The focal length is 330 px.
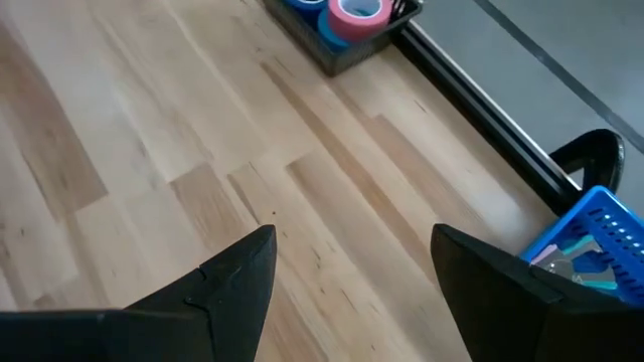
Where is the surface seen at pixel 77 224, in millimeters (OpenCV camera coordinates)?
(-204, 36, 263)

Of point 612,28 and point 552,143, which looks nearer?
point 552,143

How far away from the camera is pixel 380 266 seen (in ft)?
0.895

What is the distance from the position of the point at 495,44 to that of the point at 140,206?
174.9 centimetres

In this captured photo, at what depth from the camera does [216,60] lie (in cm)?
33.4

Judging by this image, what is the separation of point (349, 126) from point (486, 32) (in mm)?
1623

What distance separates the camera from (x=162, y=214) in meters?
0.272

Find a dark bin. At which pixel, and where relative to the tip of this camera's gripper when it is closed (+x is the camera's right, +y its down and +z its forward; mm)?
(346, 15), offset (7, -174, 195)

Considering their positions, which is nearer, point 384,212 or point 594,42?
point 384,212

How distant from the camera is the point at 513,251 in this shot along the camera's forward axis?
0.288 meters

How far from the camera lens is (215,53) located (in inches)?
13.27

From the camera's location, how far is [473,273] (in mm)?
81

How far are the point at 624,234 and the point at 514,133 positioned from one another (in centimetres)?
11.9

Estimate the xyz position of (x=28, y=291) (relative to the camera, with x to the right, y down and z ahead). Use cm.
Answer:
(-22.5, 8.3, 24.2)

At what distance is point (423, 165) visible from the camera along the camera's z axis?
0.311m

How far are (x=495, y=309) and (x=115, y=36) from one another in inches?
16.08

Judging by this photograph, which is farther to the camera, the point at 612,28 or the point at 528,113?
the point at 612,28

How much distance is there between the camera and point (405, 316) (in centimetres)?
26.0
